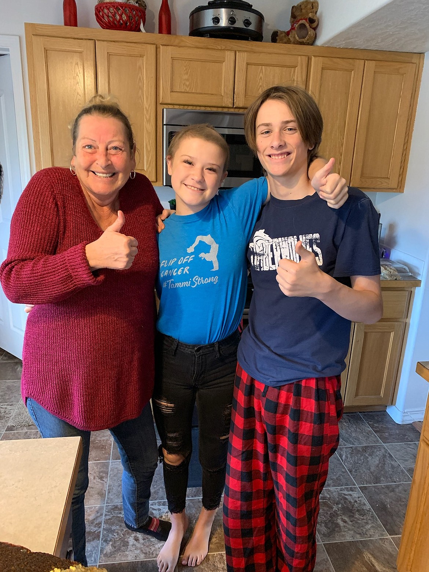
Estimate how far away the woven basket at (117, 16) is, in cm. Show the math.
Edge pixels: (94, 13), (145, 15)
True size ≈ 27.4 cm
Size in pixels = √((145 − 94)² + (15 − 13)²) = 51 px
Focal length ≈ 420 px
Depth = focal length × true size ÷ size in pixels = 420 × 27.4 ÷ 51 = 225.6 cm
